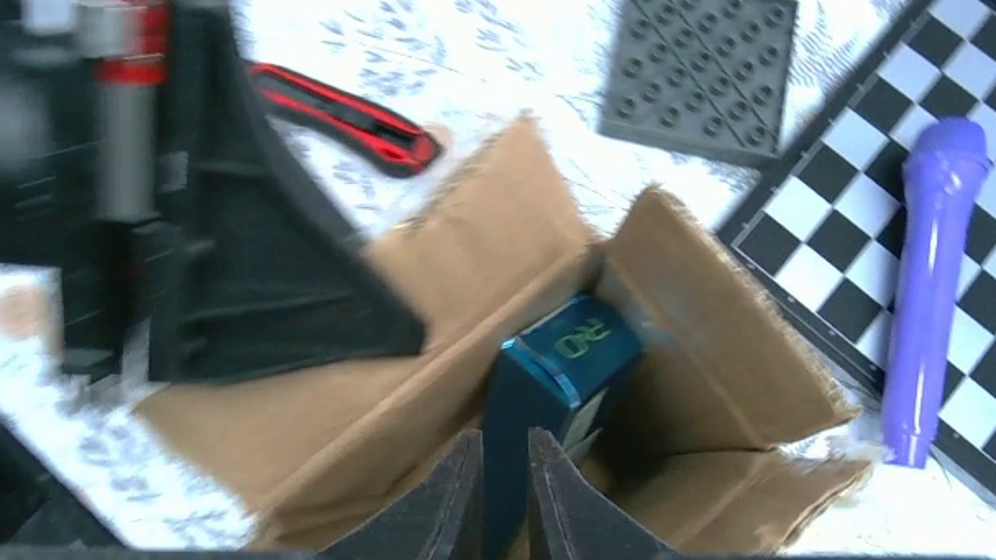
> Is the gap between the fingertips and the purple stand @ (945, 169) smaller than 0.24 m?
No.
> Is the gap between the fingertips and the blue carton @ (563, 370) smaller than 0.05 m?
No.
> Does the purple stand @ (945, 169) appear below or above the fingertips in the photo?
Above.
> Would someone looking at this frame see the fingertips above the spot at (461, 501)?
Yes.
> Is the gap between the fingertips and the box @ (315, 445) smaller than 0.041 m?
No.
